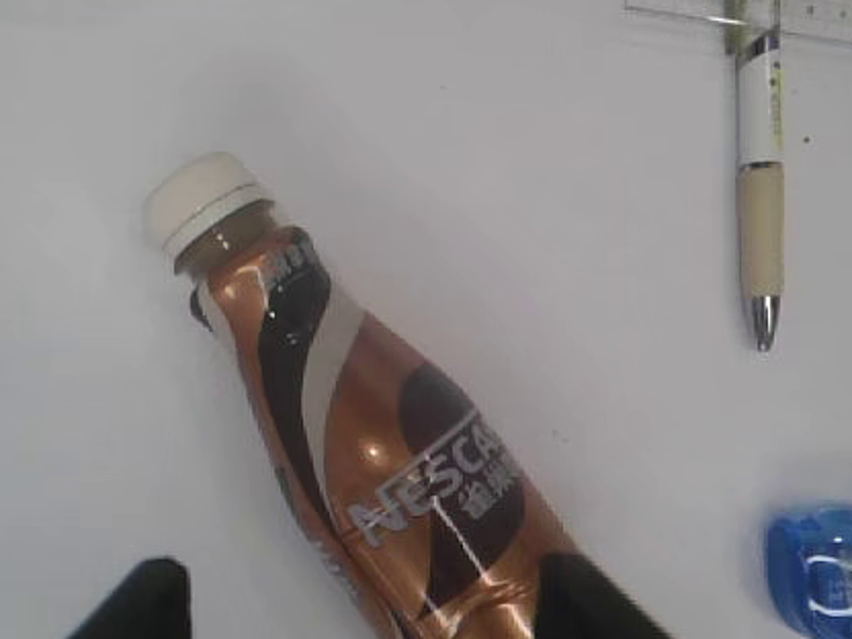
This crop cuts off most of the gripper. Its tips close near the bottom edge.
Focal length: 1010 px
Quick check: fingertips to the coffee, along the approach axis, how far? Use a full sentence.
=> The approach-axis offset between the TCP and the coffee is 0.117 m.
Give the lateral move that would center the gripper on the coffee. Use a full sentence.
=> Compared with the fingertips, the coffee sits off to the side by 0.004 m right.
